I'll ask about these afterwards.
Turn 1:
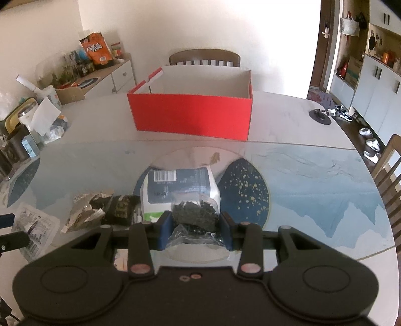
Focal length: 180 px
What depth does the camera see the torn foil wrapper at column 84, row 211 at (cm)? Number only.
24.5

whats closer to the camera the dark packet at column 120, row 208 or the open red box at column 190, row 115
dark packet

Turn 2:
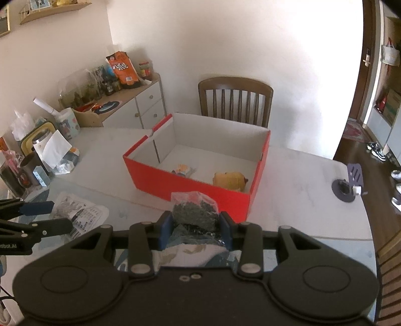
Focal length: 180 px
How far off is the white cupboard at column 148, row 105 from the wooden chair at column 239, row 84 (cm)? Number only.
57.2

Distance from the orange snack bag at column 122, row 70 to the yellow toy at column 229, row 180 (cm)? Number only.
98.0

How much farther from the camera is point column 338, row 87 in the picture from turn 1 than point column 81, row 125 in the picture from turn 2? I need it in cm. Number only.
121.2

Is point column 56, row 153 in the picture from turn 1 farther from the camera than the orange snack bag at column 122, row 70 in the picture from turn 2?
No.

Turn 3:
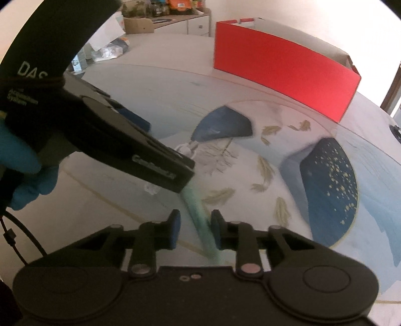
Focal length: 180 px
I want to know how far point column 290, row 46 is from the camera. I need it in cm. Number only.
22.5

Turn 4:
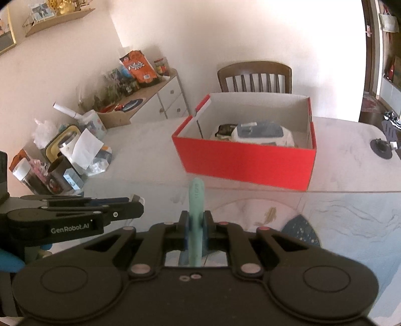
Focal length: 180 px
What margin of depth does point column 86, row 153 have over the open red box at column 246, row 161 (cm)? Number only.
19.1

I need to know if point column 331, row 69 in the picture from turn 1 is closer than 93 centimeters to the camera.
No.

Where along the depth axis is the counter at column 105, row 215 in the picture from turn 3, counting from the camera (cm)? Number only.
17.0

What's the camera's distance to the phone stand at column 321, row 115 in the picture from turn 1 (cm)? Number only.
48.4

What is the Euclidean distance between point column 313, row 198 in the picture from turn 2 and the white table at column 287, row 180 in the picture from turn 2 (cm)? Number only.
8.3

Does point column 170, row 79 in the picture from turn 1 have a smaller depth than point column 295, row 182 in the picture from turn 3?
No.

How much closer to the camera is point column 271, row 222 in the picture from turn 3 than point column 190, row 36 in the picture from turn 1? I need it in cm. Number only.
79.7

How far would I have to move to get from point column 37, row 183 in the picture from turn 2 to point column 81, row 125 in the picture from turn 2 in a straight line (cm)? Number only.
38.9

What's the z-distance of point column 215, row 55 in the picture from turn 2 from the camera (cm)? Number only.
95.0

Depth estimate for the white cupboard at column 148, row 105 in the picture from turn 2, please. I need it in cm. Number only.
108.9

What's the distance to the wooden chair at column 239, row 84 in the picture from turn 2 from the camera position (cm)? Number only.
99.8

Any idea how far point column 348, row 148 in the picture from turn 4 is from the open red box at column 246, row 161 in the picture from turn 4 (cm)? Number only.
30.0

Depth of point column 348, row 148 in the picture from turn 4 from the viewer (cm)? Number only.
35.9

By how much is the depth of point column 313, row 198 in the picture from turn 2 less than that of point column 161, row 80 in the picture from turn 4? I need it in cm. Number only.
66.3

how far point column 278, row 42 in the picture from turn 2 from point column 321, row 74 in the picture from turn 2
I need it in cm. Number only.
31.0

